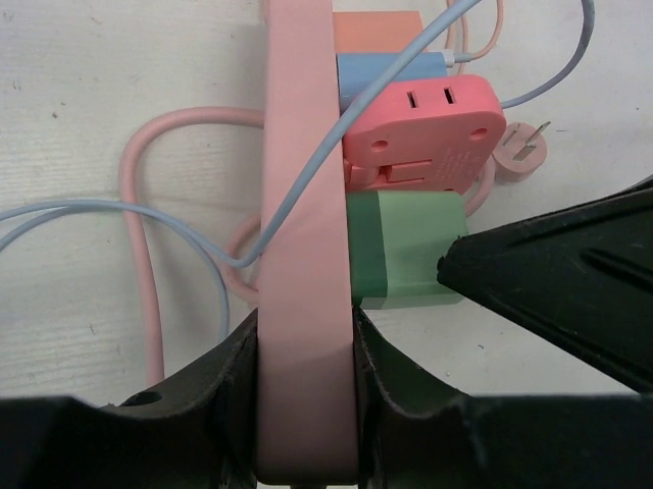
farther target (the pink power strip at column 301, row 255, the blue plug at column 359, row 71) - The blue plug
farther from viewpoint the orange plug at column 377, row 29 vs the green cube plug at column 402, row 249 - The orange plug
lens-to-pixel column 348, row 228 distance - 136 mm
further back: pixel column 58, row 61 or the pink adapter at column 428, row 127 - Pixel column 58, row 61
